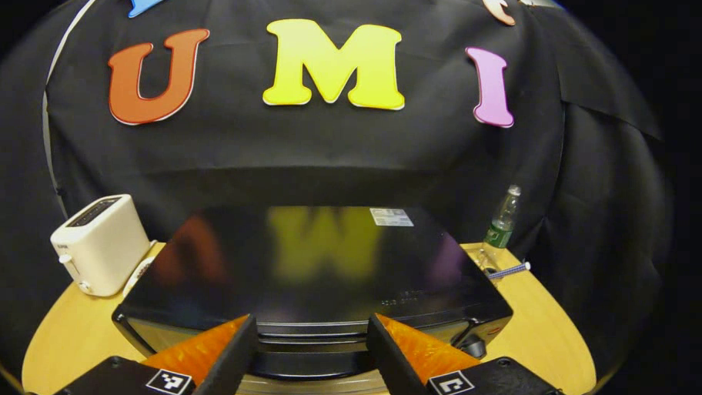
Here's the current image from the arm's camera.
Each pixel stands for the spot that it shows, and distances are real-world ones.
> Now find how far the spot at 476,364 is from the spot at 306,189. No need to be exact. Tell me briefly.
Roughly 539 mm in a straight line.
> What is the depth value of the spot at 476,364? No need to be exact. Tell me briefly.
About 71 mm from the camera.
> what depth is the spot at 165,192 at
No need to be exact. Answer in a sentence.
That's 496 mm.
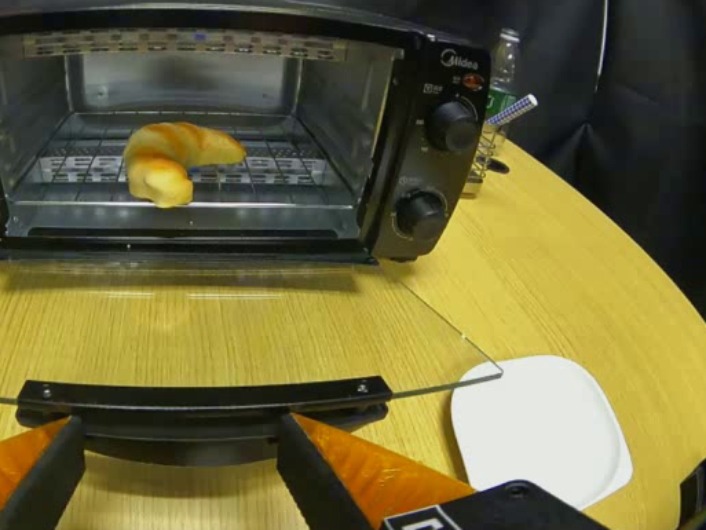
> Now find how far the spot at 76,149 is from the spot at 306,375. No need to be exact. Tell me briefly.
Roughly 272 mm in a straight line.
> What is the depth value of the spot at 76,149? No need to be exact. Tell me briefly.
About 295 mm from the camera.
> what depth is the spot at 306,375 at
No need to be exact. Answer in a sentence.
That's 241 mm.
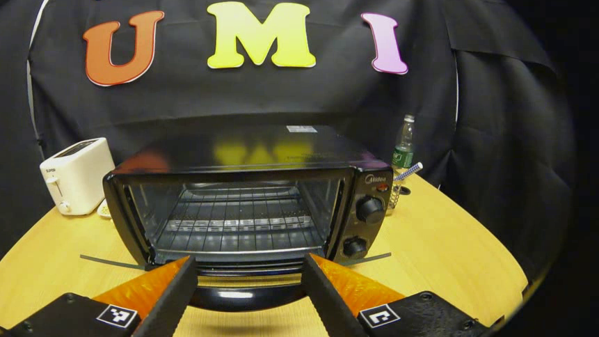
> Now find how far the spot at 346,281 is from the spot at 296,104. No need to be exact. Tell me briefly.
Roughly 629 mm in a straight line.
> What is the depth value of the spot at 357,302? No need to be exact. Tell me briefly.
About 86 mm from the camera.
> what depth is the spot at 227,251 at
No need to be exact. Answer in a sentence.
That's 278 mm.
